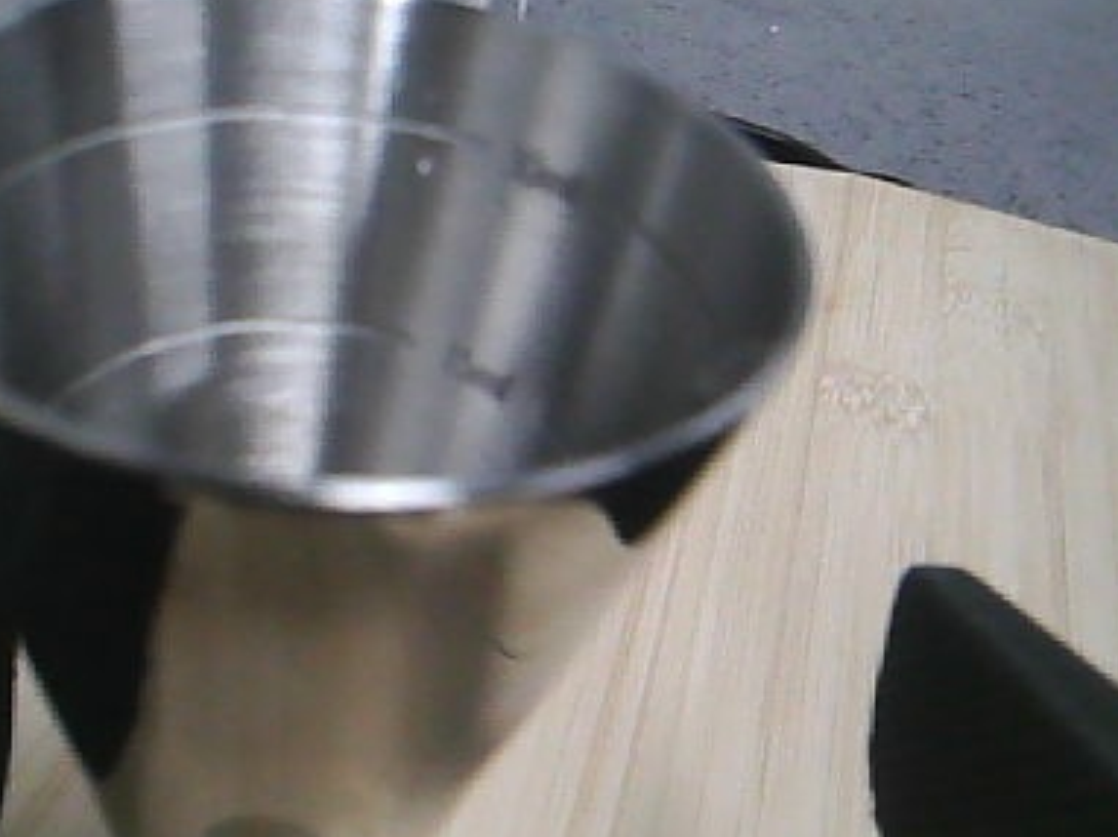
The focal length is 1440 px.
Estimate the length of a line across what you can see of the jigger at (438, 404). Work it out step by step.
Actual size ≈ 4.1 cm
Edge pixels: (15, 577), (804, 256)
Size in the image = √((804 - 15)² + (577 - 256)²) = 852 px
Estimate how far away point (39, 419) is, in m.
0.06
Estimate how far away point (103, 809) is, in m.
0.09
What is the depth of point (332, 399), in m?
0.11
